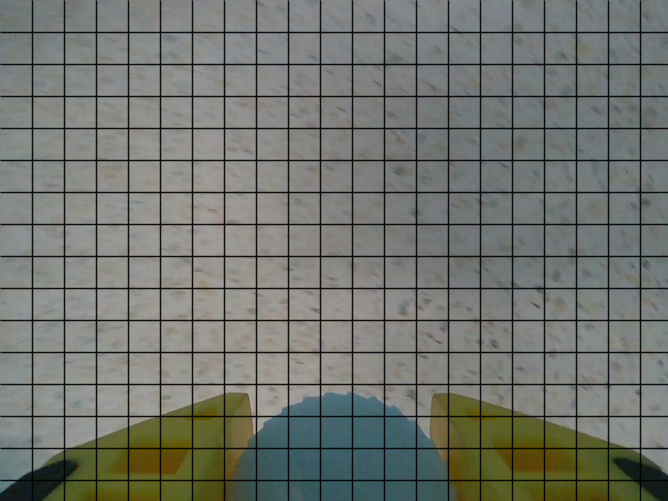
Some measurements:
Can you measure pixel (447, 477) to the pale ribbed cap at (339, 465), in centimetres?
Approx. 2.0 centimetres

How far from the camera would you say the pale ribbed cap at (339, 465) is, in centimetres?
Approx. 7.0 centimetres

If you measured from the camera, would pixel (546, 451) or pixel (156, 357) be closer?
Pixel (546, 451)

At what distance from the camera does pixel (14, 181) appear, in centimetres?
Approx. 22.7 centimetres

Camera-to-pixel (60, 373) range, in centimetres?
Approx. 20.8 centimetres

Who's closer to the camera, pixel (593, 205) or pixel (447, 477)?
Pixel (447, 477)

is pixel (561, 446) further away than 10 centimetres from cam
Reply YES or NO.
NO

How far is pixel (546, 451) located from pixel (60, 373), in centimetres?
Approx. 22.0 centimetres

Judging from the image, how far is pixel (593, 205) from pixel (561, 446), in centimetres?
Approx. 10.3 centimetres

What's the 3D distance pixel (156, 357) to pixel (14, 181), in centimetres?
Approx. 12.9 centimetres

